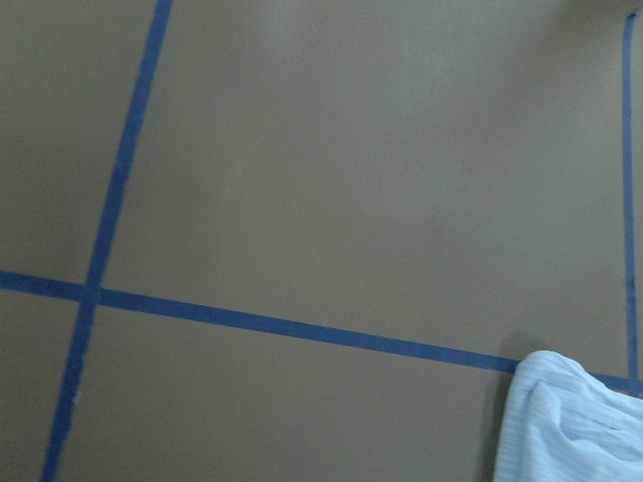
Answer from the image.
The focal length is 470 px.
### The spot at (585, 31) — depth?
16.7 inches

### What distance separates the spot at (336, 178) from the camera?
13.0 inches

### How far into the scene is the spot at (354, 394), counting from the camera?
11.9 inches

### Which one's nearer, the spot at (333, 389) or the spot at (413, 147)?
the spot at (333, 389)

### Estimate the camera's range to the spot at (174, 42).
12.5 inches

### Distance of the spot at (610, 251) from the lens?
15.1 inches

